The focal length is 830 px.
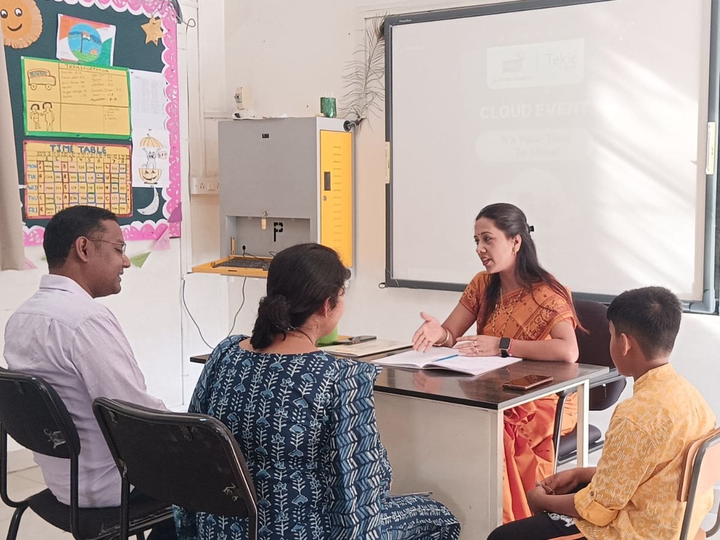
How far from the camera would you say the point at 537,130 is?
383 centimetres

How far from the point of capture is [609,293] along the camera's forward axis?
3.68 metres

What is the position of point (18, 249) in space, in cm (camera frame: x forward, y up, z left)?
(366, 9, 150)

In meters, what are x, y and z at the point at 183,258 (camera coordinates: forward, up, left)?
(4.77, 0.06, 1.01)

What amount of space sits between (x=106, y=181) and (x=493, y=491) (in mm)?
2901

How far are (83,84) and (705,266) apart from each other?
3.01m

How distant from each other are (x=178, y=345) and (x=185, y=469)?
10.3 ft

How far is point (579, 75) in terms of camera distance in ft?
12.1

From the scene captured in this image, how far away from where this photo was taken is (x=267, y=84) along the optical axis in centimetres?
479

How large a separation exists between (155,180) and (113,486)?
106 inches

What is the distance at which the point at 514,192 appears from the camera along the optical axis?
3.92 meters

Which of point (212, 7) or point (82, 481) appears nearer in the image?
point (82, 481)

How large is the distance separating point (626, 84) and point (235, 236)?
223 cm

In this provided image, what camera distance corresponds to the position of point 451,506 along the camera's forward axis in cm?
220

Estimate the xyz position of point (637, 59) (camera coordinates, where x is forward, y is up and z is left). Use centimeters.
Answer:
(354, 89, -118)

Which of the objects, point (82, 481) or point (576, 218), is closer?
point (82, 481)

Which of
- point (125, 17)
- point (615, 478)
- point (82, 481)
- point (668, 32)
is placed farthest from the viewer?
point (125, 17)

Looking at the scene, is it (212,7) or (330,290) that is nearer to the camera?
(330,290)

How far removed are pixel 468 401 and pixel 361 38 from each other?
2.82 meters

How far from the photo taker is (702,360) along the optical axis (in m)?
3.52

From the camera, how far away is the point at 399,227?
428 centimetres

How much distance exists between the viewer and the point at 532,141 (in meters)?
3.85

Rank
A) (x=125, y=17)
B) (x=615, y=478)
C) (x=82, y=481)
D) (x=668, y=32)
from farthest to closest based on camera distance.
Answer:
1. (x=125, y=17)
2. (x=668, y=32)
3. (x=82, y=481)
4. (x=615, y=478)
